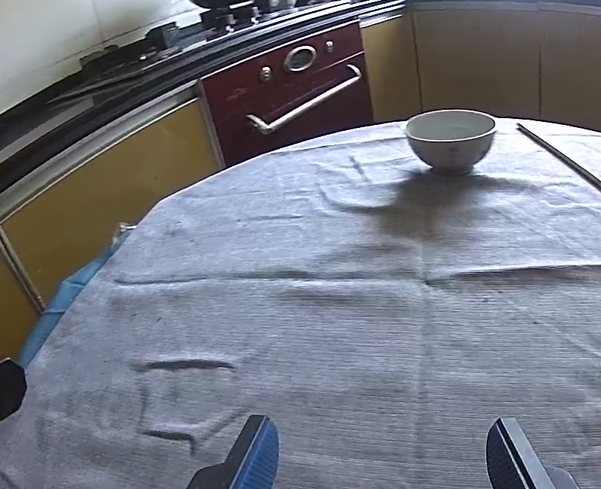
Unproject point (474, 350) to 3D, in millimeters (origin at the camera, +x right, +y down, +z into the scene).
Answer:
(124, 75, 309)

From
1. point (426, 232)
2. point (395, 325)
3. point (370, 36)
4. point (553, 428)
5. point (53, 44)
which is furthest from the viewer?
point (370, 36)

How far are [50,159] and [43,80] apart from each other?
640 mm

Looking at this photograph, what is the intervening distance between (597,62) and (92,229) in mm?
1401

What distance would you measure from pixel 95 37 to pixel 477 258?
1219mm

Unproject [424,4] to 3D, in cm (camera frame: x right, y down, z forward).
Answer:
(37.8, -82.4, 137.3)

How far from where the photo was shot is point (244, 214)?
573 millimetres

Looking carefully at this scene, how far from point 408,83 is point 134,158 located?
105.1cm

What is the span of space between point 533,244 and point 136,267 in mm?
436

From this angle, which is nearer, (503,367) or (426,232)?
(503,367)

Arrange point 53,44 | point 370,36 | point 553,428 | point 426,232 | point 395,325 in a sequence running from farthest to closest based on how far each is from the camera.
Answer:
point 370,36 > point 53,44 > point 426,232 > point 395,325 > point 553,428

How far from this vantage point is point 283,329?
38.0 centimetres

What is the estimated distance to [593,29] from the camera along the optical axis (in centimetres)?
108.9

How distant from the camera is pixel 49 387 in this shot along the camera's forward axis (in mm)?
388

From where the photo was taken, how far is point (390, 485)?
0.239m

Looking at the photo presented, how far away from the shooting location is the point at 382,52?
1299 mm

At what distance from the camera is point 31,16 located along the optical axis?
37.72 inches

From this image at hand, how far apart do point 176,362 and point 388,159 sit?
0.388 meters

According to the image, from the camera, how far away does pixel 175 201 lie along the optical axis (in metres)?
0.650

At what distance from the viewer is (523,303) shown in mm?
334

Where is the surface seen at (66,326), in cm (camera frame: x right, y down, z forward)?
(-26.1, 8.1, 45.7)

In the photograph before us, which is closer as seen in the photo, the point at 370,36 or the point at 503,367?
the point at 503,367

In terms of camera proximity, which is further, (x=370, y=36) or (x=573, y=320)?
(x=370, y=36)
